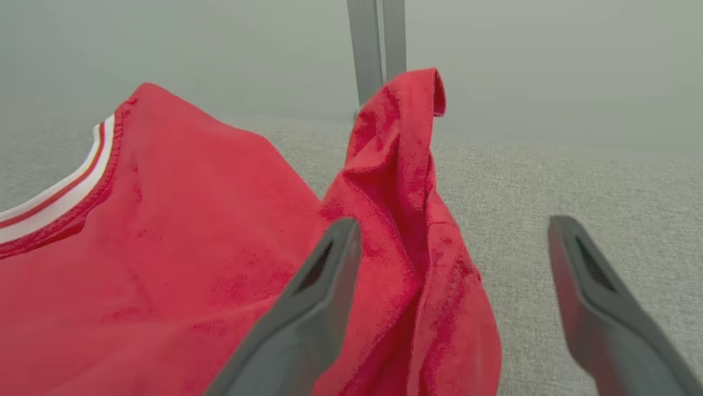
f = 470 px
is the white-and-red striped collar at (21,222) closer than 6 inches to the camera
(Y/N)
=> N.
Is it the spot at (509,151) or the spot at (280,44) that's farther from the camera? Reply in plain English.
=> The more distant is the spot at (280,44).
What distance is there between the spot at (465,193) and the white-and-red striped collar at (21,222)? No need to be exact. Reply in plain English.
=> ~10 inches
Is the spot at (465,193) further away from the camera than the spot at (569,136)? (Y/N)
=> N.
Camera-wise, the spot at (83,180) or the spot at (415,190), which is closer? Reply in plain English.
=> That would be the spot at (415,190).
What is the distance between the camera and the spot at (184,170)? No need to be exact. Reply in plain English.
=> Depth: 11 inches.
